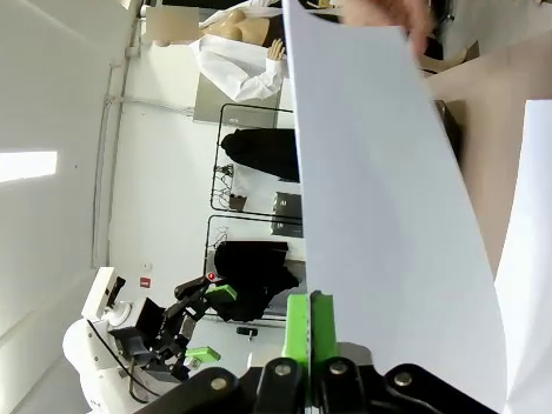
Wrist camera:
* **the surface at (167, 105) depth (from camera) (cm):** 435
* **the surface at (487, 69) depth (from camera) (cm):** 37
* **the surface at (50, 367) depth (from camera) (cm):** 319
* **the surface at (204, 106) depth (from camera) (cm):** 433
* **the surface at (321, 329) depth (from camera) (cm):** 12
* **the surface at (244, 75) depth (from camera) (cm):** 198
* **the surface at (58, 182) depth (from camera) (cm):** 326
